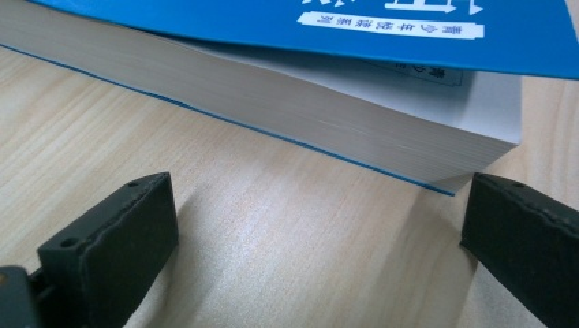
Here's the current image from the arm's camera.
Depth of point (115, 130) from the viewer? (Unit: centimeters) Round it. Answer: Approximately 12cm.
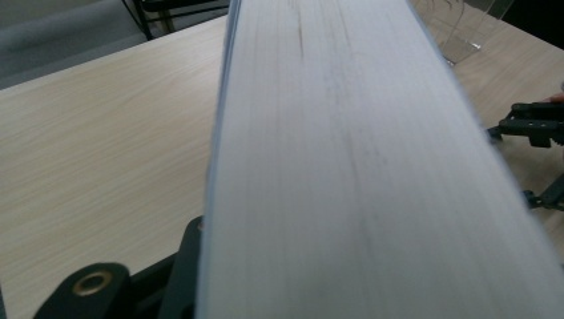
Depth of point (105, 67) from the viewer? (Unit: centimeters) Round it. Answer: Approximately 42cm.
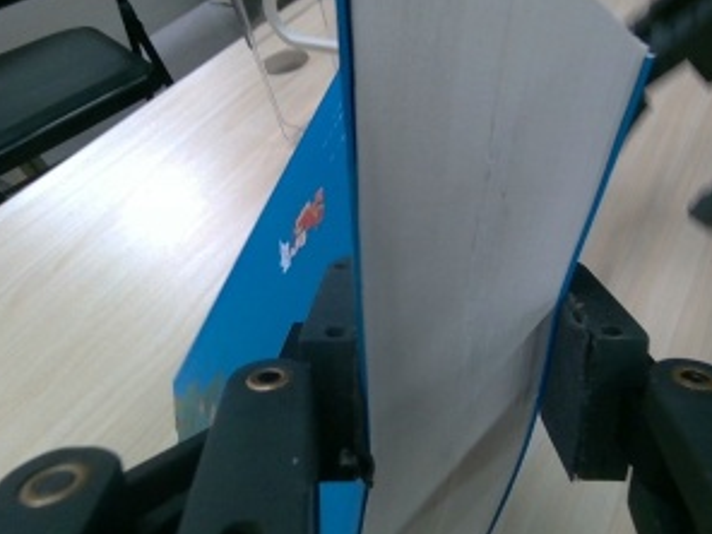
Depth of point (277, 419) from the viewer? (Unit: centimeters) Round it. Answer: Approximately 6cm.
